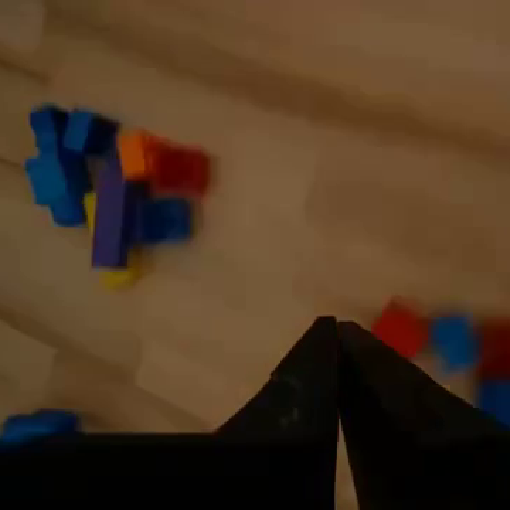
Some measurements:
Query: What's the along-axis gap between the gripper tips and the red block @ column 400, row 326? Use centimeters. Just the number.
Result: 16.7
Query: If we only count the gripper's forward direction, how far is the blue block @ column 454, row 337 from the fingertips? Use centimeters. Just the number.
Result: 15.5
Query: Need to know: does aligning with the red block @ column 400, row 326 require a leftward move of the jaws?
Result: no
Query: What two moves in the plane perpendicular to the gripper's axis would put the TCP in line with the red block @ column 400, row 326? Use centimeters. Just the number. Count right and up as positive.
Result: (5.7, -9.1)
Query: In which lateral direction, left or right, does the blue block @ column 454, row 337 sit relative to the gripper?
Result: right
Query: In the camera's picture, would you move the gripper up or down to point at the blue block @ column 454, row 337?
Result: down
